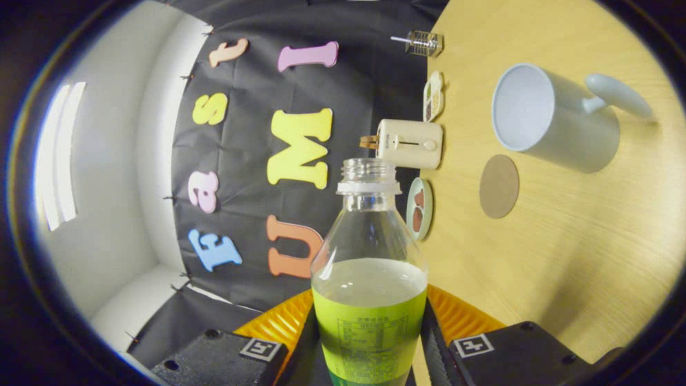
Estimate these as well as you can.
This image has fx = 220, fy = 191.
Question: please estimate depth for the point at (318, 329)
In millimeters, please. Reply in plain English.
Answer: The z-distance from the camera to the point at (318, 329) is 106 mm.

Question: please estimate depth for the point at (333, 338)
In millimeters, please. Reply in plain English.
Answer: The z-distance from the camera to the point at (333, 338) is 95 mm.

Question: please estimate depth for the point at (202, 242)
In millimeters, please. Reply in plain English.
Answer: The z-distance from the camera to the point at (202, 242) is 1082 mm.

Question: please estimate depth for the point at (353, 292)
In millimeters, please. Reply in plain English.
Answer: The z-distance from the camera to the point at (353, 292) is 93 mm.

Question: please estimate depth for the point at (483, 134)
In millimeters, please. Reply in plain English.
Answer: The z-distance from the camera to the point at (483, 134) is 354 mm.

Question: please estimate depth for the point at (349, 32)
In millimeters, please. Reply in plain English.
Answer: The z-distance from the camera to the point at (349, 32) is 730 mm.

